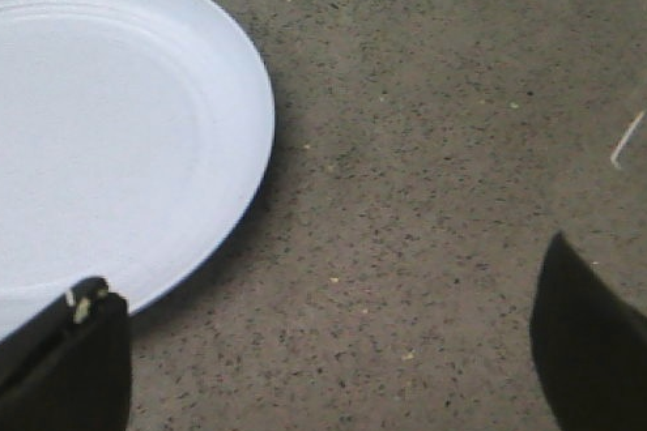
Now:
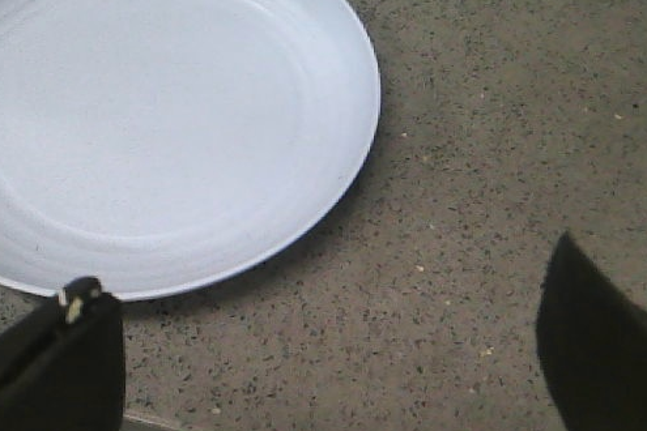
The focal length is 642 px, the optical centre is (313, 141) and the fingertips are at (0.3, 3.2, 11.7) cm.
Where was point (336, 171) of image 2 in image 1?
[237, 192]
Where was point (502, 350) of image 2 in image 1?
[423, 352]
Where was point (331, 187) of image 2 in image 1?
[233, 208]
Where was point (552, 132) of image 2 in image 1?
[452, 128]
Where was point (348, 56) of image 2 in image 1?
[241, 74]
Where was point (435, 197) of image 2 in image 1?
[344, 206]
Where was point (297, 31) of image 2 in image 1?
[187, 54]
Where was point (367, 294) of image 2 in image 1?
[283, 314]
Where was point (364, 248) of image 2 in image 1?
[275, 267]
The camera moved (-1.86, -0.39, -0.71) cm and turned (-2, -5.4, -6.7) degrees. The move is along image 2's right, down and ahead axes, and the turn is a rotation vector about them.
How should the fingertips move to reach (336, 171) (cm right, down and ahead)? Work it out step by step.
In image 1: (237, 192)
Lens distortion: small
Corrected for the turn = (237, 192) rotated by (2, 5.4, 6.7) degrees = (294, 164)
Disparity in x = 294 - 336 = -42 px
Pixels from centre = 294 - 313 = -19 px
Depth = (focal length * move right - pixels from centre * move ahead) / disparity = (642 * (-1.86) - (-19) * (-0.71)) / (-42) = (-1194.12 - 13.49) / (-42) = -1207.61 / (-42) = 28.8 cm
Right of the camera = (x - centre x) * depth / focal length = (336 - 313) * 28.8 / 642 = 1.0 cm
Down from the camera = (y - centre y) * depth / focal length = (171 - 141) * 28.8 / 642 = 1.3 cm
Offset = (right, down, depth) - fingertips = (1.0, 1.3, 28.8) - (0.3, 3.2, 11.7) = (0.7, -1.9, 17.1) cm
Between the fingers? no
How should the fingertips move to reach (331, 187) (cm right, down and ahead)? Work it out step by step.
In image 1: (233, 208)
Lens distortion: small
Corrected for the turn = (233, 208) rotated by (2, 5.4, 6.7) degrees = (288, 179)
Disparity in x = 288 - 331 = -43 px
Pixels from centre = 288 - 313 = -25 px
Depth = (focal length * move right - pixels from centre * move ahead) / disparity = (642 * (-1.86) - (-25) * (-0.71)) / (-43) = (-1194.12 - 17.75) / (-43) = -1211.87 / (-43) = 28.2 cm
Right of the camera = (x - centre x) * depth / focal length = (331 - 313) * 28.2 / 642 = 0.8 cm
Down from the camera = (y - centre y) * depth / focal length = (187 - 141) * 28.2 / 642 = 2.0 cm
Offset = (right, down, depth) - fingertips = (0.8, 2.0, 28.2) - (0.3, 3.2, 11.7) = (0.5, -1.2, 16.5) cm
Between the fingers? no
